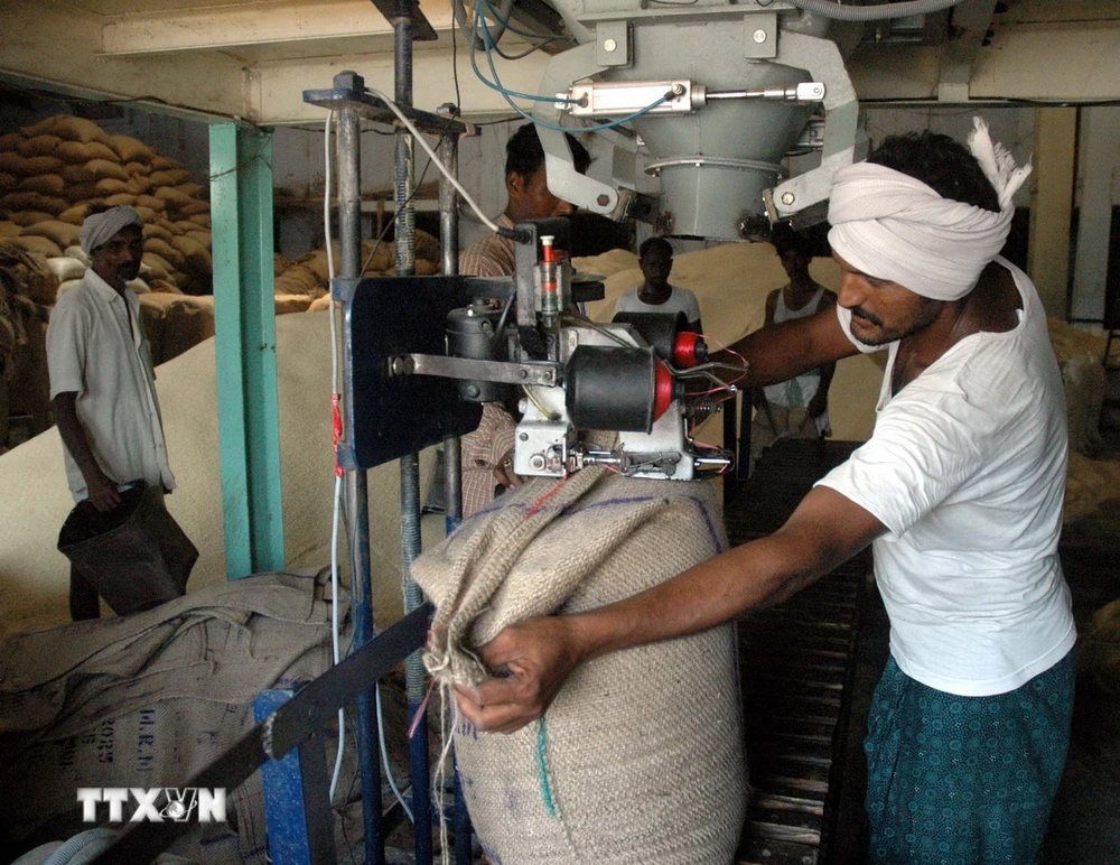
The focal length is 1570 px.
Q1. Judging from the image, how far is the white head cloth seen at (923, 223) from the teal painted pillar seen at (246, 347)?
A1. 3.07 m

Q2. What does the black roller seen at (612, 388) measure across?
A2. 0.12 m

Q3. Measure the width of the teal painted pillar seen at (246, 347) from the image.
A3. 0.18 m

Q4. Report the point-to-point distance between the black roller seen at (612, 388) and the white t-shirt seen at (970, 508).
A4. 0.57 m

